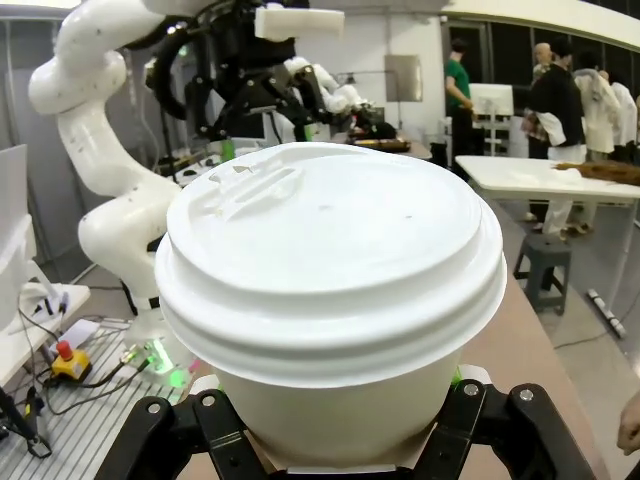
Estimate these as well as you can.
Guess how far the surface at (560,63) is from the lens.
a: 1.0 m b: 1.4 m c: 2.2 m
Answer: c: 2.2 m
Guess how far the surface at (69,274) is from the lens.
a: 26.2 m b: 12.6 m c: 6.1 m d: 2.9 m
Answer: d: 2.9 m
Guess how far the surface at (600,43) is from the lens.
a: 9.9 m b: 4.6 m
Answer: b: 4.6 m
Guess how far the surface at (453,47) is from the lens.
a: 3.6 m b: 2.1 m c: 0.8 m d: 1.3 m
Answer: a: 3.6 m
